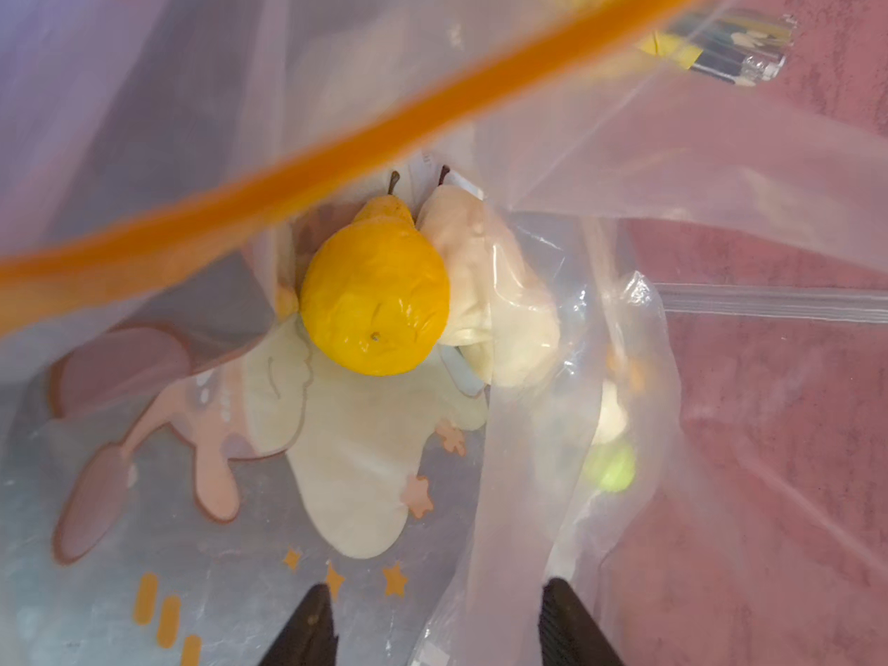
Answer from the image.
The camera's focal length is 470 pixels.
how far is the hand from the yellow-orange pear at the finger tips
13.4 cm
